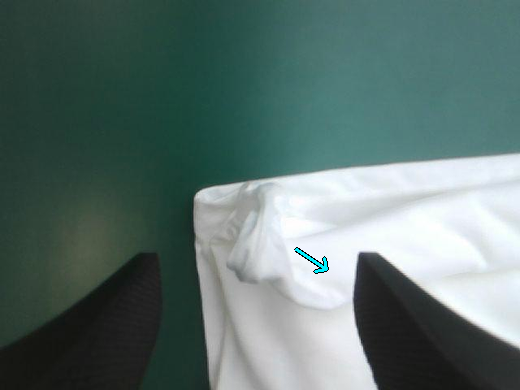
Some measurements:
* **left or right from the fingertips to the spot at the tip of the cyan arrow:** right
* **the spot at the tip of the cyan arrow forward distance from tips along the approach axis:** 4.1 inches
